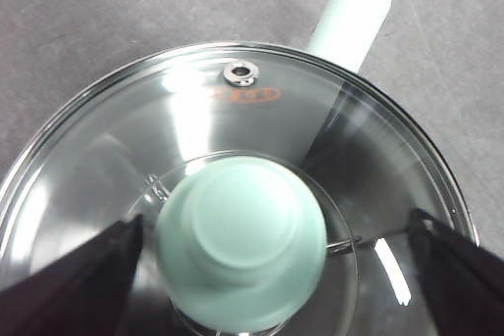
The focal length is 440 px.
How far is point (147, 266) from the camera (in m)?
0.153
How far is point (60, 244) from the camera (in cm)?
14.8
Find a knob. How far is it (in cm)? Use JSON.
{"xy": [241, 241], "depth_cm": 10.9}
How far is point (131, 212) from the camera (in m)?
0.166
